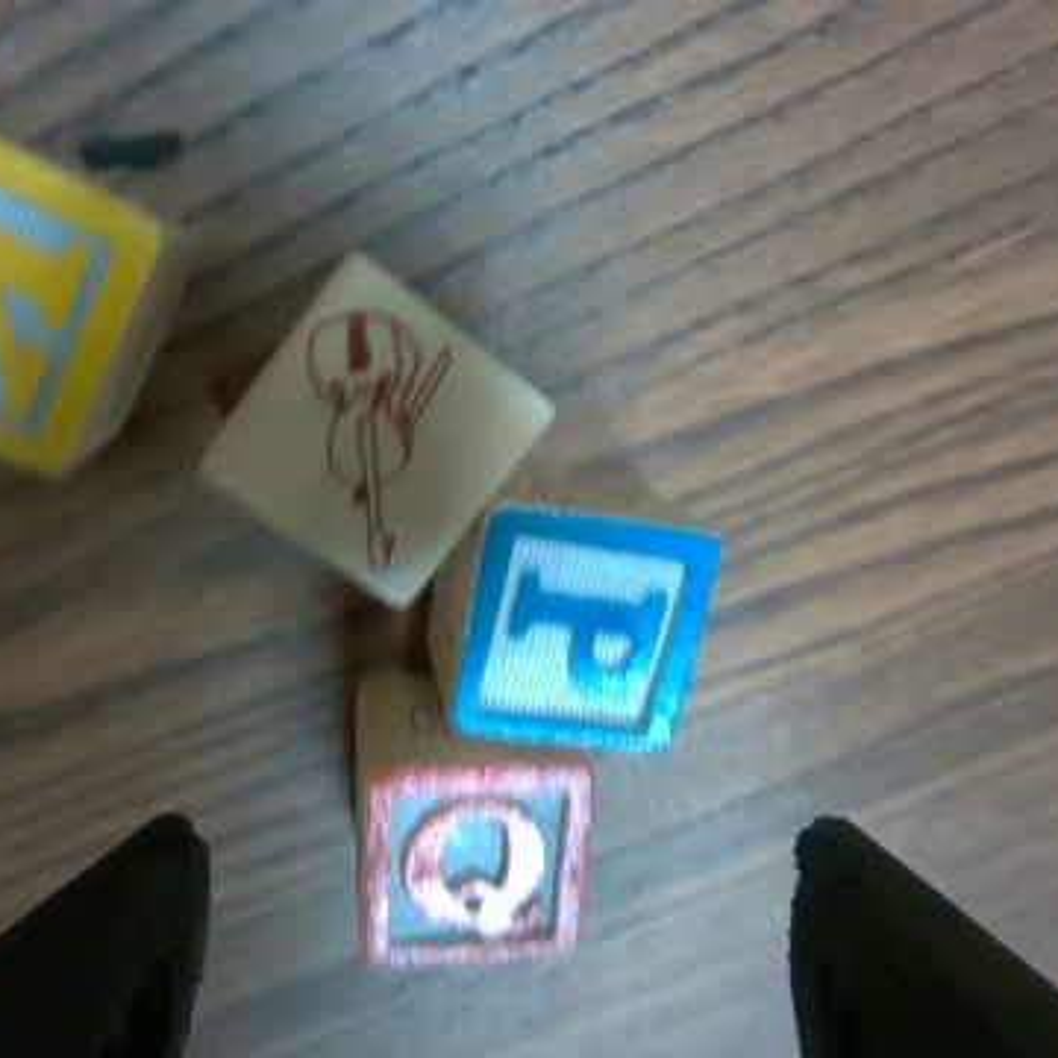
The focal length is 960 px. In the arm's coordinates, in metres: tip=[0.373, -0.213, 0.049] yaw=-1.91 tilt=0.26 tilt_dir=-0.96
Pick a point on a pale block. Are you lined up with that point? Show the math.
Pale block: at (474, 809)
Where the gripper would land: (447, 739)
Offset right in the picture ≈ 0.003 m
Offset up in the picture ≈ -0.008 m
Picture right, in the arm's axes = (cos(yaw), sin(yaw)) = (cos(-1.91), sin(-1.91)) = (-0.333, -0.943)
Picture up, in the arm's axes = (-sin(yaw), cos(yaw)) = (0.943, -0.333)
Move = offset right * picture right + offset up * picture up = 0.003 * (-0.333, -0.943) + (-0.008) * (0.943, -0.333) = (-0.009, 0.000) m
Target = tip + move = (0.373, -0.213) + (-0.009, 0.000) = (0.364, -0.213) m
Distance to move = sqrt((-0.009)^2 + 0.000^2) = 0.009 m
Lined up (within 0.02 m)? 0.009 < 0.02, so yes
